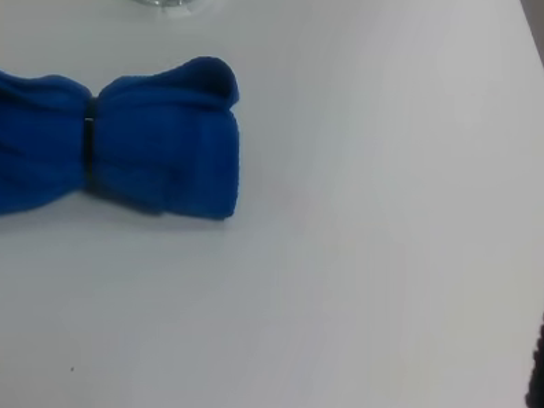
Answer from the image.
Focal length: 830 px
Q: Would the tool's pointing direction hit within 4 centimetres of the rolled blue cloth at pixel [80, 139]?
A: No
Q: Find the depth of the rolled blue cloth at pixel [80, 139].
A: 39.7 centimetres
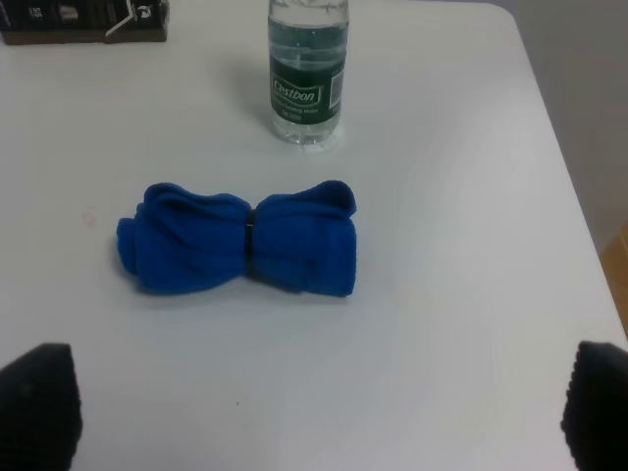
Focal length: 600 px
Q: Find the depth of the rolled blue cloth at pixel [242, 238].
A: 39.7 centimetres
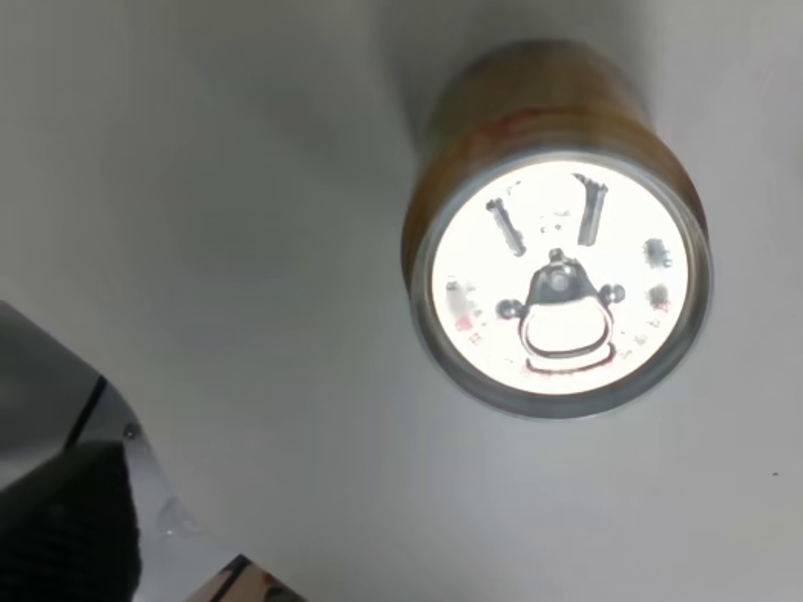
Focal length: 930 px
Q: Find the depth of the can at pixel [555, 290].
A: 18.3 centimetres
